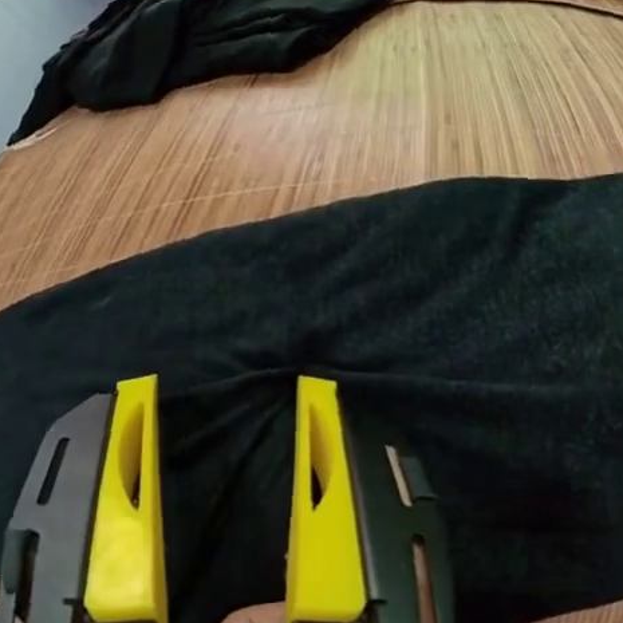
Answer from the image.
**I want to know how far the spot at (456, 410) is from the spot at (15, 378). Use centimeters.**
The distance is about 33.7 cm.

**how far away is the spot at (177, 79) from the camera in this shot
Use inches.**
Close to 20.3 in.

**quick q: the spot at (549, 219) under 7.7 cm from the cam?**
No.

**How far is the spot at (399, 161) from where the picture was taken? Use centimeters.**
About 28.7 cm from the camera.

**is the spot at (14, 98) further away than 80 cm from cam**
Yes.

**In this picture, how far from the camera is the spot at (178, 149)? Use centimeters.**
About 42.2 cm from the camera.

